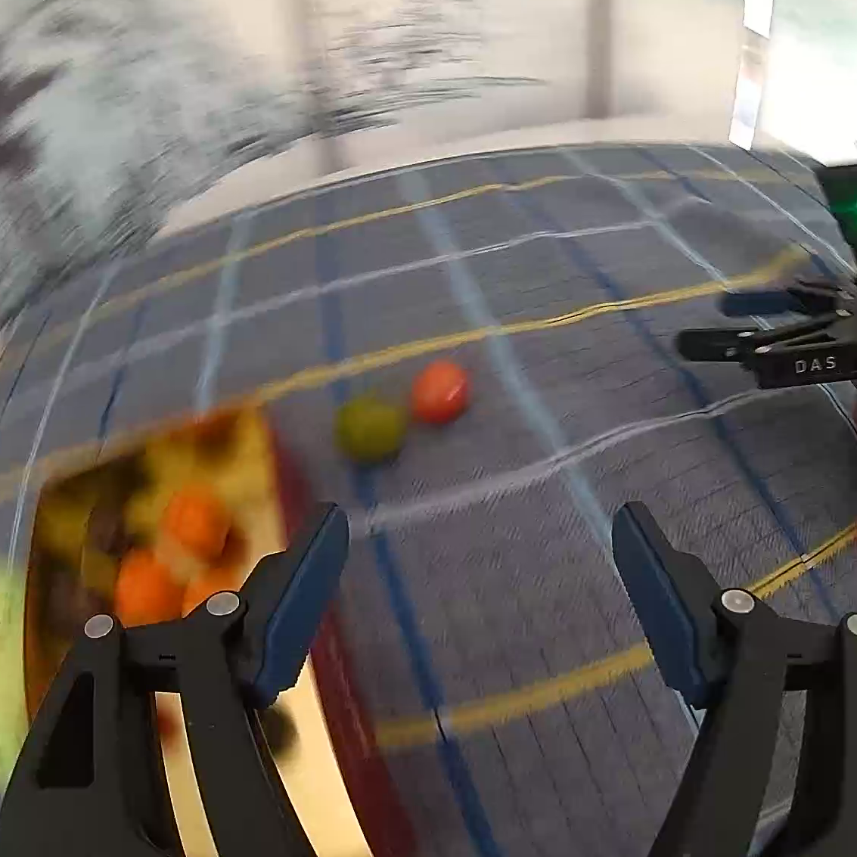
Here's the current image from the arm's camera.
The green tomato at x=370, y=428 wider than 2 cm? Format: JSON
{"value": true}
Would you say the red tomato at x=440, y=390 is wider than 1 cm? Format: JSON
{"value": true}
